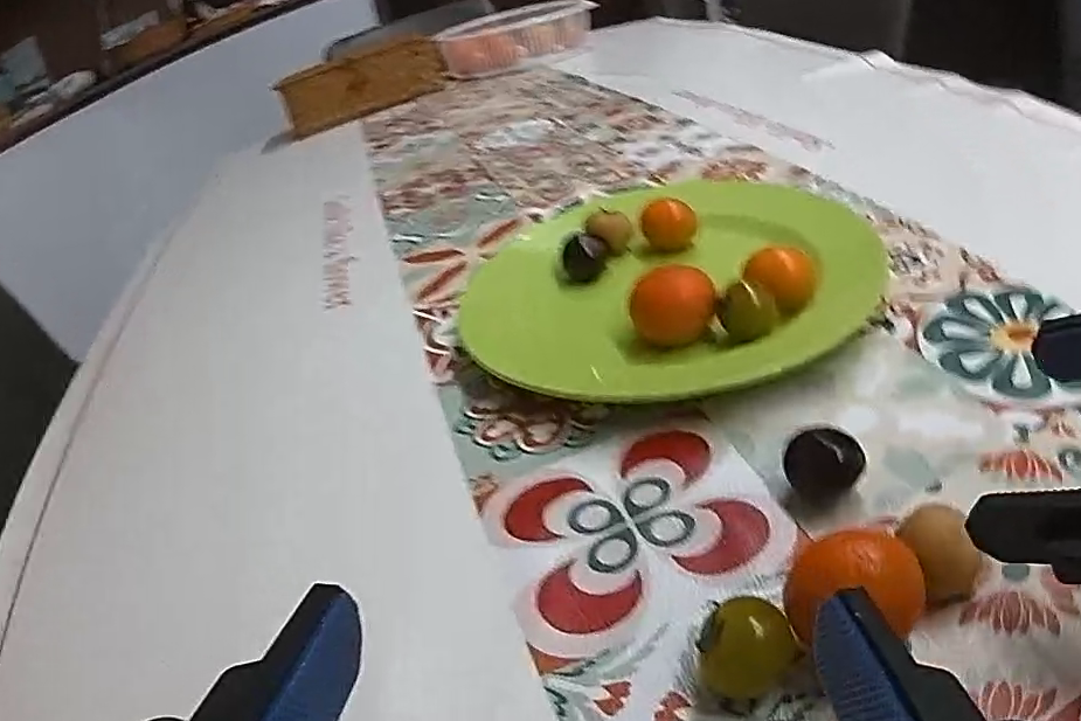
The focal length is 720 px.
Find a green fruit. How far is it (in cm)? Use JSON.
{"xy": [748, 647], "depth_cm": 17.9}
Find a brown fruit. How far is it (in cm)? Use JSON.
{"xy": [947, 548], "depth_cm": 18.7}
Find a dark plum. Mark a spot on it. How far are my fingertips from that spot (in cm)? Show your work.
Where the fingertips would meet: at (585, 593), depth ~ 13.1 cm
Dark plum: at (824, 460), depth ~ 23.0 cm
Forward = object depth - fingertip depth = 23.0 - 13.1 = 9.9 cm
Right of the fingertips ~ 7.9 cm
Down from the fingertips ~ -1.7 cm
Distance = sqrt(forward**2 + right**2 + down**2) = sqrt(9.9**2 + 7.9**2 + (-1.7)**2) = 12.8 cm
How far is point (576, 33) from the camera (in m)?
1.045
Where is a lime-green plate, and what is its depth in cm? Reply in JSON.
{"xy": [573, 338], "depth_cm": 34.8}
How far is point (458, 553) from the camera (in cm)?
25.8
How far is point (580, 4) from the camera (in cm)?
105.2
